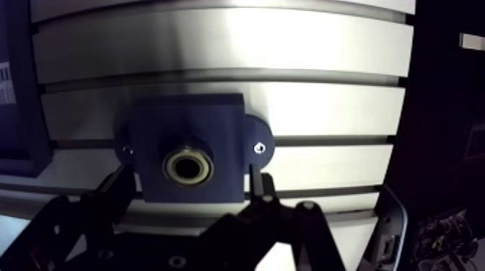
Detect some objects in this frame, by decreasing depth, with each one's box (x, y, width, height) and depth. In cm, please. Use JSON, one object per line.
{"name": "dark blue frame", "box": [0, 0, 52, 177], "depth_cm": 16.2}
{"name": "black metal bracket", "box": [0, 166, 345, 105], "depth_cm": 11.4}

